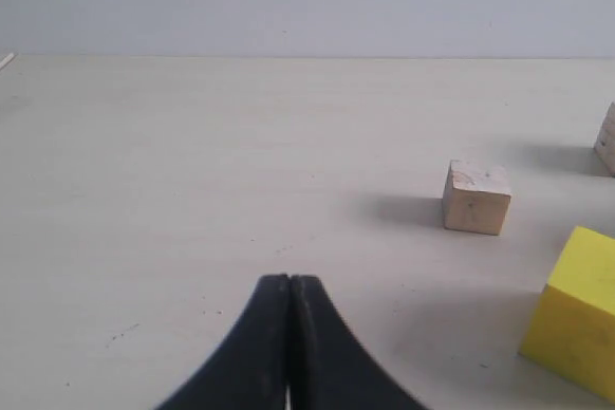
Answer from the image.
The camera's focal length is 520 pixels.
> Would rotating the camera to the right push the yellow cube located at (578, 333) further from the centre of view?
no
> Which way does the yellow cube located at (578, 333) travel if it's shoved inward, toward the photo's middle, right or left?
left
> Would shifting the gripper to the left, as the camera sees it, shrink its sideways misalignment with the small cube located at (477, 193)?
no
